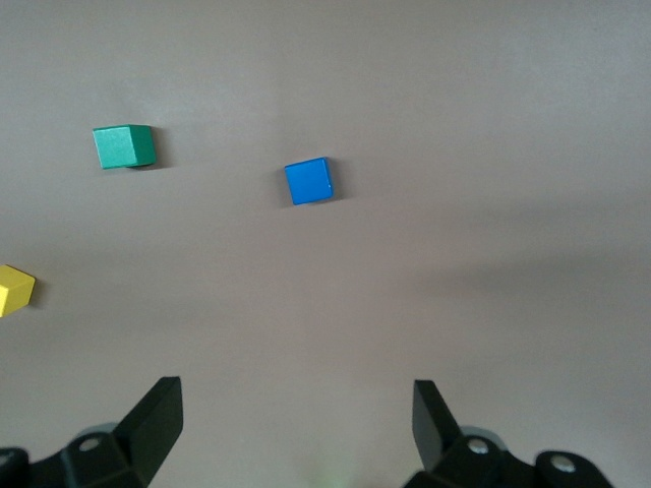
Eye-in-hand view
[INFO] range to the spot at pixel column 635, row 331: 55.7 centimeters
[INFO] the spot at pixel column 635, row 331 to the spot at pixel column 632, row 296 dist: 5.6 centimeters
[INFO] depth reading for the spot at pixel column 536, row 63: 47.6 centimeters
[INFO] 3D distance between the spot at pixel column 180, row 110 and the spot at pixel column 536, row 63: 45.3 centimeters
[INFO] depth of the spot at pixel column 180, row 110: 51.5 centimeters
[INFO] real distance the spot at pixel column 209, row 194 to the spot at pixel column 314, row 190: 15.8 centimeters
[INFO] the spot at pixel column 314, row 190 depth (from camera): 48.5 centimeters
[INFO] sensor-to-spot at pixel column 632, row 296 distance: 54.4 centimeters
